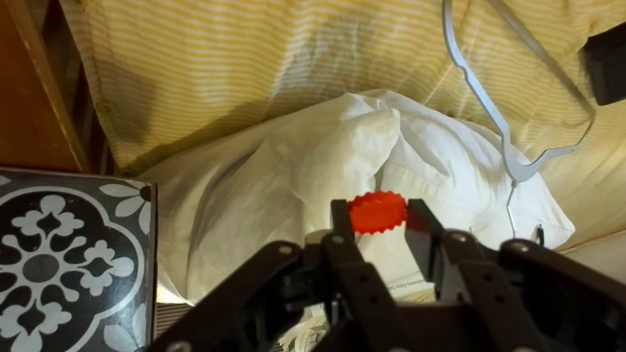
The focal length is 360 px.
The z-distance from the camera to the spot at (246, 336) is 3.4 inches.
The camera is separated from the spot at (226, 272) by 13.4 inches.
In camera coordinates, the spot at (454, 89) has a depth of 15.8 inches.
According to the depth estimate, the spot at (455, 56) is 11.6 inches from the camera.
